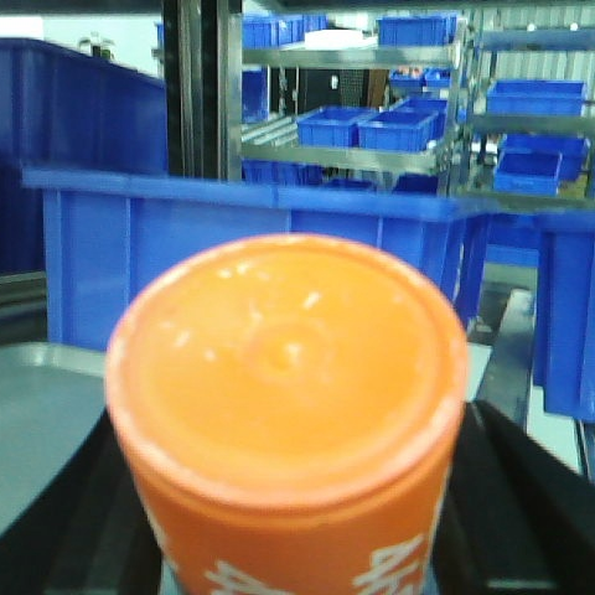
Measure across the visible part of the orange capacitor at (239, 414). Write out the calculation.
Physical size ≈ 4.3 cm
Opposite edges: (110, 414), (464, 414)
Apparent size = 464 - 110 = 354 px
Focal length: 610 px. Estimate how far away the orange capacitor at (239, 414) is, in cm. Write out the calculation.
Depth = focal length * physical size / apparent size = 610 * 4.3 / 354 = 7.4 cm
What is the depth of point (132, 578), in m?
0.078
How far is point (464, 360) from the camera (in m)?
0.081
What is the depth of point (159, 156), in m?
1.077
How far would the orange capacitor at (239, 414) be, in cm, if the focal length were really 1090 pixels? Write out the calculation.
Depth = focal length * physical size / apparent size = 1090 * 4.3 / 354 = 13.2 cm
